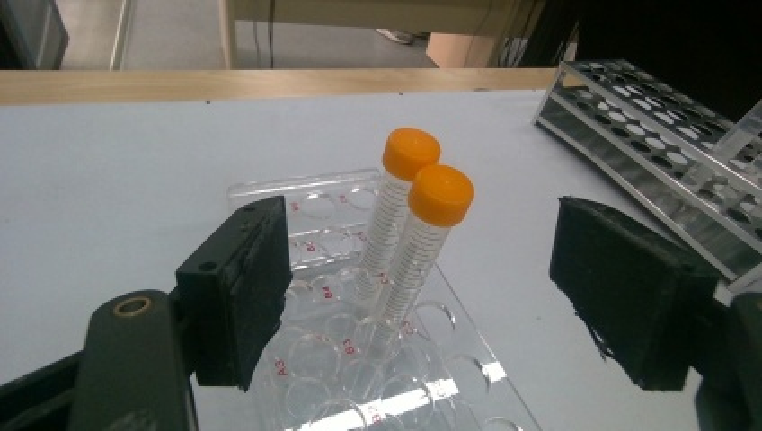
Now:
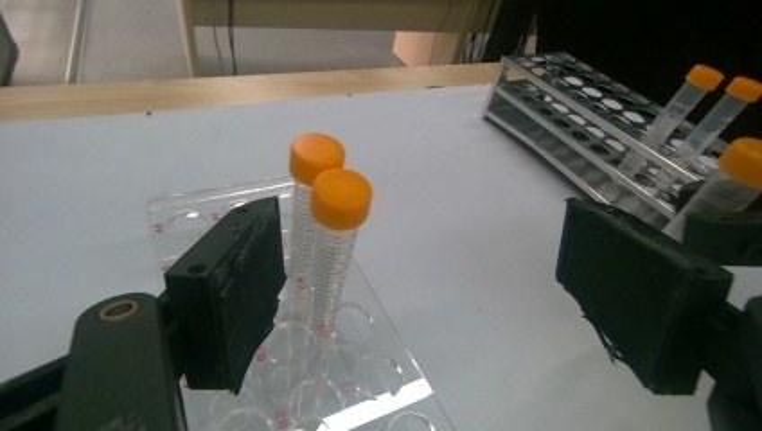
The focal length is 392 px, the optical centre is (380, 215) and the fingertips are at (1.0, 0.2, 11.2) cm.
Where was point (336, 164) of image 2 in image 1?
[433, 160]
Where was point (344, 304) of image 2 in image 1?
[425, 302]
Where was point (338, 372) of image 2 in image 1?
[422, 370]
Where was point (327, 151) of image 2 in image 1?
[425, 147]
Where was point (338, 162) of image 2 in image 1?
[435, 158]
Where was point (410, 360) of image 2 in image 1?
[495, 362]
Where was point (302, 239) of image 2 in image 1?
[382, 234]
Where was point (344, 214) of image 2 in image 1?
[446, 211]
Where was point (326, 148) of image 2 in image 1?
[423, 143]
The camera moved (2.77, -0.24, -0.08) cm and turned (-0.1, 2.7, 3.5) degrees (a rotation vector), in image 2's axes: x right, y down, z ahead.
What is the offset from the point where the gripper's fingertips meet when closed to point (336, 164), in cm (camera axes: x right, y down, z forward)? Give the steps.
Match in image 1: (433, 160)
Lens distortion: small
Corrected for the turn = (433, 160) rotated by (0.1, -2.7, -3.5) degrees = (411, 157)
Parallax in x = 411 − 336 = 75 px
Pixels from centre = 411 − 380 = 31 px
Depth = (focal length × move right − pixels from centre × move ahead) / parallax = (392 × 2.77 − 31 × (-0.08)) / 75 = (1085.84 − (-2.48)) / 75 = 1088.32 / 75 = 14.5 cm
Right of the camera = (x − centre x) × depth / focal length = (336 − 380) × 14.5 / 392 = -1.6 cm
Down from the camera = (y − centre y) × depth / focal length = (164 − 215) × 14.5 / 392 = -1.9 cm
From the fingertips = (right, down, depth) − fingertips = (-1.6, -1.9, 14.5) − (1.0, 0.2, 11.2) = (-2.6, -2.1, 3.3) cm
Between the fingers? no
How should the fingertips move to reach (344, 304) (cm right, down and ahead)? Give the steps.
Match in image 1: (425, 302)
Lens distortion: small
Corrected for the turn = (425, 302) rotated by (0.1, -2.7, -3.5) degrees = (412, 299)
Parallax in x = 412 − 344 = 68 px
Pixels from centre = 412 − 380 = 32 px
Depth = (focal length × move right − pixels from centre × move ahead) / parallax = (392 × 2.77 − 32 × (-0.08)) / 68 = (1085.84 − (-2.56)) / 68 = 1088.4 / 68 = 16.0 cm
Right of the camera = (x − centre x) × depth / focal length = (344 − 380) × 16.0 / 392 = -1.5 cm
Down from the camera = (y − centre y) × depth / focal length = (304 − 215) × 16.0 / 392 = 3.6 cm
From the fingertips = (right, down, depth) − fingertips = (-1.5, 3.6, 16.0) − (1.0, 0.2, 11.2) = (-2.5, 3.4, 4.8) cm
Between the fingers? no
